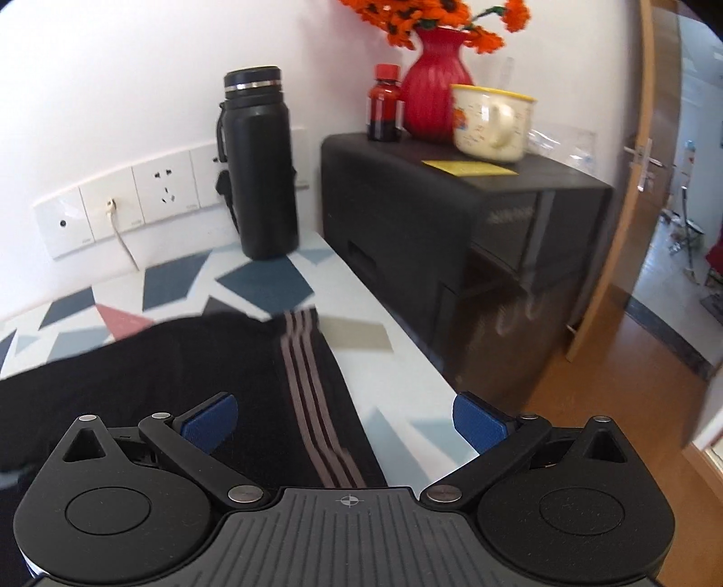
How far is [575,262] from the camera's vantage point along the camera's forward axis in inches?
14.19

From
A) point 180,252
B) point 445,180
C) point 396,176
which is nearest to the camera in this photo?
point 445,180

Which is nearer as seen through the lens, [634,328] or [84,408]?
[84,408]

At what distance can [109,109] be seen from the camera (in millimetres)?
306

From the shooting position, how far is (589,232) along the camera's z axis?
1.111 ft

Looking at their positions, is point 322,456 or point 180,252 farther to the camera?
point 180,252

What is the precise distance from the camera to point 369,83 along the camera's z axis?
1.407 ft

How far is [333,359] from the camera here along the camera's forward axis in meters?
0.277

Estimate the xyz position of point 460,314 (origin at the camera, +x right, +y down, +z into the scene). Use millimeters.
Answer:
(103, -1, 290)

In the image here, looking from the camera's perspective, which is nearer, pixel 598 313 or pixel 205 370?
pixel 205 370

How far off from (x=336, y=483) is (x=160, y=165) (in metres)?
0.439

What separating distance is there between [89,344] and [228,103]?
32.3cm

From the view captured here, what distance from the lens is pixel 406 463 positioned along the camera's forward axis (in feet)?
0.708

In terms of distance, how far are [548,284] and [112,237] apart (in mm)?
591

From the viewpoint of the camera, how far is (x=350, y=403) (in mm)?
250

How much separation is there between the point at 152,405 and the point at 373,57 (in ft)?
1.764

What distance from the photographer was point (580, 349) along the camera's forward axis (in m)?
1.286

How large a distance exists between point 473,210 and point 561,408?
3.900ft

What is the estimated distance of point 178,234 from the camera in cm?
44.9

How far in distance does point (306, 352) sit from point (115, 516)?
239 millimetres

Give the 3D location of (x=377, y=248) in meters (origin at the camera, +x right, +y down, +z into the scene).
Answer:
(0.037, -0.076, 0.374)

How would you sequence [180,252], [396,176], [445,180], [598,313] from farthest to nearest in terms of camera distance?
[598,313] → [180,252] → [396,176] → [445,180]

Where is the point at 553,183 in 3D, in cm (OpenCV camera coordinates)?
(20.9, -13.2, 27.3)
